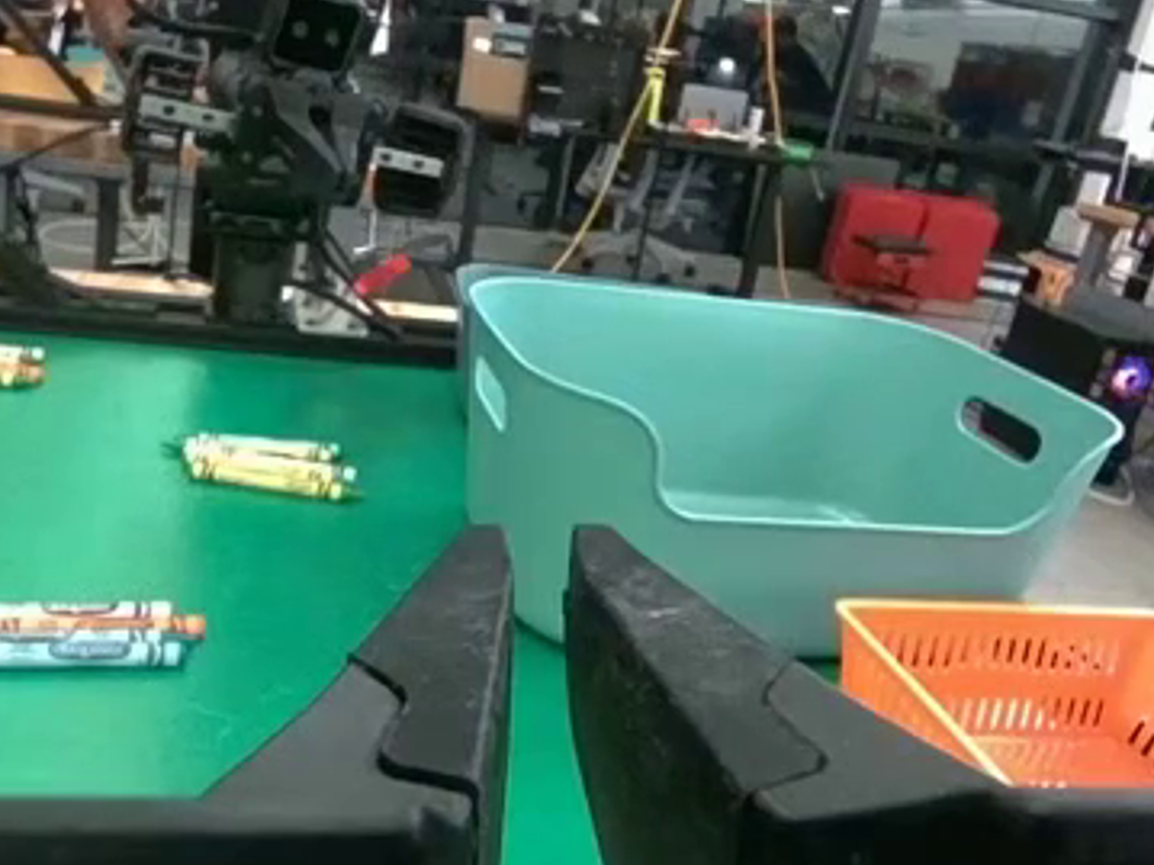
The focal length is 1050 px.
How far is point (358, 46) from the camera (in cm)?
57.7
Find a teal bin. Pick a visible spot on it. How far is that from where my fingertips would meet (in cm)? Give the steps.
Where the fingertips would meet: at (558, 582), depth: about 10.9 cm
Teal bin: at (808, 448), depth: about 59.7 cm
Ahead = object depth - fingertip depth = 59.7 - 10.9 = 48.8 cm
Right of the fingertips: about 19.0 cm
Down from the fingertips: about 0.7 cm
Distance = sqrt(ahead^2 + right^2 + down^2) = sqrt(48.8^2 + 19.0^2 + 0.7^2) = 52.4 cm
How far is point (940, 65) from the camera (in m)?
4.674
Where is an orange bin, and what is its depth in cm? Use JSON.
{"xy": [1075, 699], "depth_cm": 41.9}
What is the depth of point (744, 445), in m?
0.590
